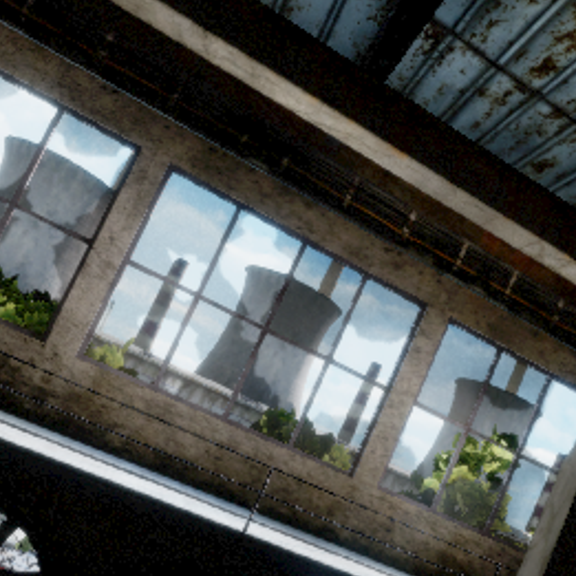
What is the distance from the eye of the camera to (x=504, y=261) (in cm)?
1012

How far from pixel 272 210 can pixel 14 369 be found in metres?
3.64

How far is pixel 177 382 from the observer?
52.0m

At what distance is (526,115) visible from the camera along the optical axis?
8.37m

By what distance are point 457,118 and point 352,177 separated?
5.12ft

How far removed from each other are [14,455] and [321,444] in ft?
63.9

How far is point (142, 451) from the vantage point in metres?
8.83

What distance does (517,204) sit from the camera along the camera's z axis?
22.5ft

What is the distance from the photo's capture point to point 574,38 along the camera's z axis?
7003 mm

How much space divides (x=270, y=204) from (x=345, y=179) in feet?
3.43

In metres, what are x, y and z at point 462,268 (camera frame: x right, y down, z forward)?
(2.45, -0.25, 9.88)

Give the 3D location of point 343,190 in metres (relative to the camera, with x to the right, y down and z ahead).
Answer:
(0.78, -1.20, 9.74)

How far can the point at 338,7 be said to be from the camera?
8463 millimetres

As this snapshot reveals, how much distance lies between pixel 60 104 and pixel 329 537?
6169mm

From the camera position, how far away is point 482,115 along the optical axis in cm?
881

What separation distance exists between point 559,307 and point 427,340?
213 centimetres

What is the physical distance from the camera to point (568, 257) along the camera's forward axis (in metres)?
6.91

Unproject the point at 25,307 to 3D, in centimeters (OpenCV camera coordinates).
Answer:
(-836, 92, 2510)
